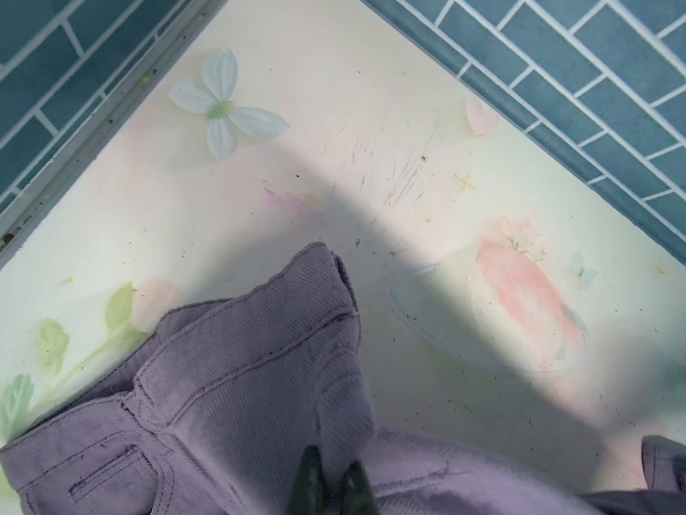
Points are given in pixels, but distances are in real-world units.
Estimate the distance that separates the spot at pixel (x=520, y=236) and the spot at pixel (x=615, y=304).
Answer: 16.7 cm
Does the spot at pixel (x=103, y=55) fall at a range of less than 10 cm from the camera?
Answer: no
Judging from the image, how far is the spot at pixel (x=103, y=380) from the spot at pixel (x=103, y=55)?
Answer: 27.9 cm
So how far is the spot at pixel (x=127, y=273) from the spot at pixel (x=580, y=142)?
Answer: 53.9 cm
